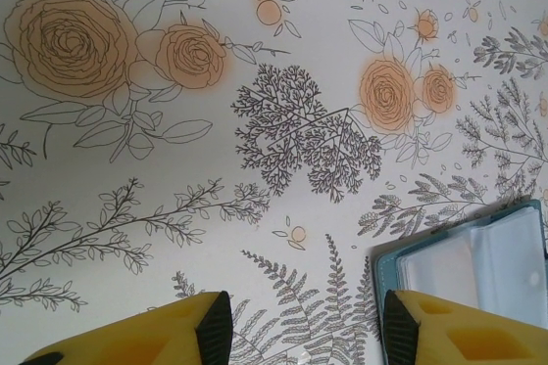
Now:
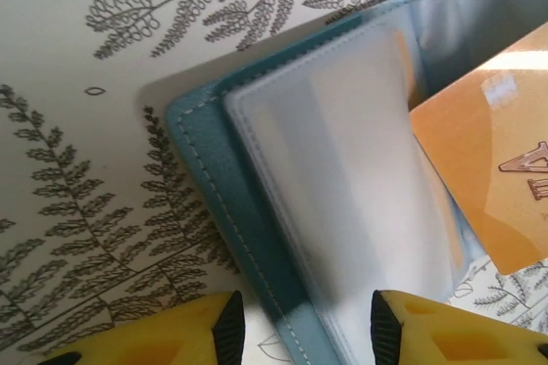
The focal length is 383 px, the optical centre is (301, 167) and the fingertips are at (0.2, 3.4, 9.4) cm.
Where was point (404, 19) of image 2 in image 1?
[464, 237]
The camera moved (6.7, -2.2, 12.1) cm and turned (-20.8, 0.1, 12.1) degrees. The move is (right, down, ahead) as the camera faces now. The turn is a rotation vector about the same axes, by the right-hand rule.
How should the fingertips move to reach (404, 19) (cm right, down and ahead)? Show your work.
Same point in image 1: (464, 237)
Lens distortion: small
With the camera's turn undone = (464, 237) rotated by (20.8, -0.1, -12.1) degrees = (462, 61)
Parallax in x = 462 - 404 = 58 px
Pixels from centre = 462 - 301 = 161 px
Depth = (focal length × move right - pixels from centre × move ahead) / parallax = (383 × 6.7 - 161 × 12.1) / 58 = (2566.1 - 1948.1) / 58 = 618 / 58 = 10.7 cm
Right of the camera = (x - centre x) × depth / focal length = (404 - 301) × 10.7 / 383 = 2.9 cm
Down from the camera = (y - centre y) × depth / focal length = (19 - 167) × 10.7 / 383 = -4.1 cm
From the fingertips = (right, down, depth) - fingertips = (2.9, -4.1, 10.7) - (0.2, 3.4, 9.4) = (2.7, -7.5, 1.3) cm
Would the fingertips close on that exact spot? no
